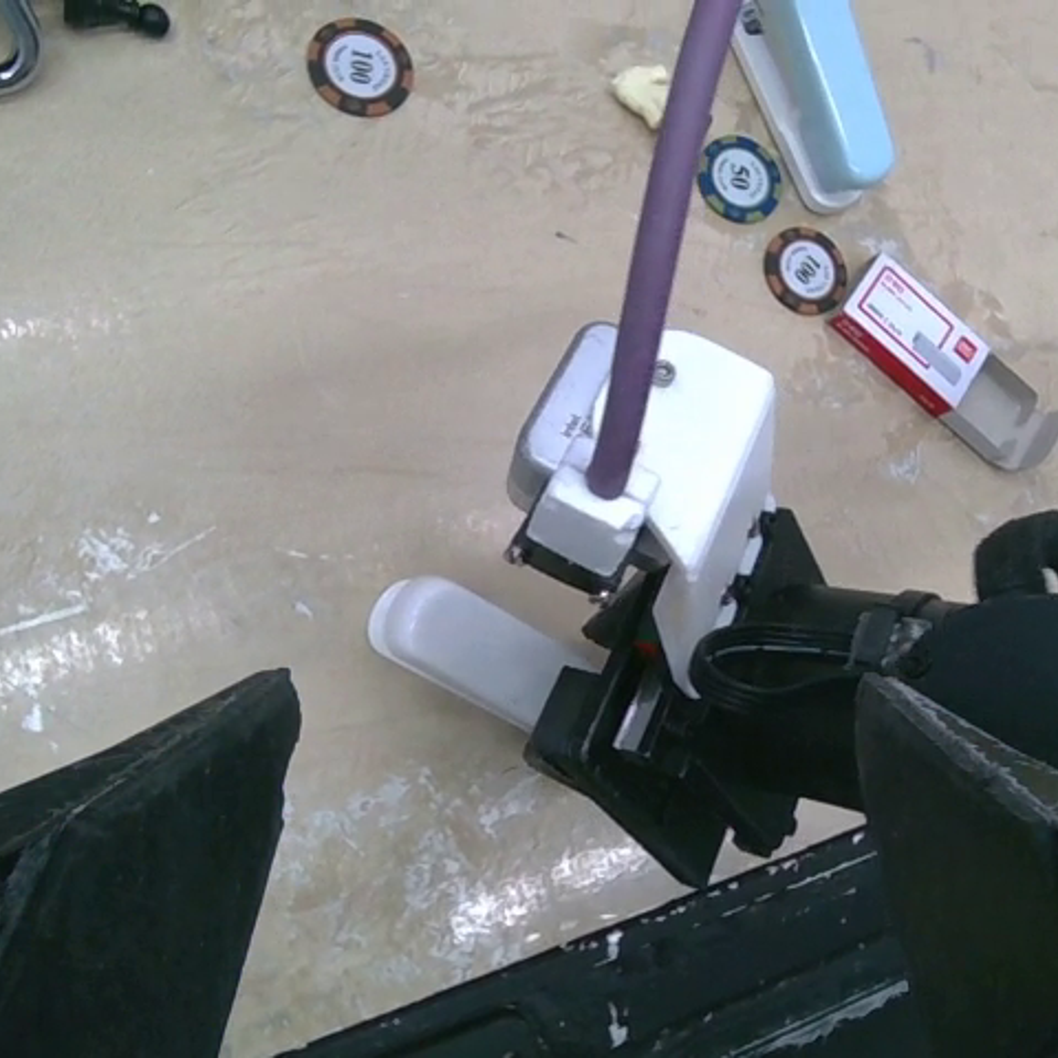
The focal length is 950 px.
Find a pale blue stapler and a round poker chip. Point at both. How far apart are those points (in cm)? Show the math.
Pale blue stapler: pixel (796, 45), depth ≈ 38.8 cm
Round poker chip: pixel (355, 49), depth ≈ 36.5 cm
Difference in the image plane ≈ 17.6 cm
Depth difference = 38.8 - 36.5 = 2.3 cm
Straight-line distance = √(difference in the image plane² + depth difference²) = √(17.6² + 2.3²) = 17.7 cm
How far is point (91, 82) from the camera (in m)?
0.334
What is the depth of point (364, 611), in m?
0.340
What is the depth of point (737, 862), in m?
0.373
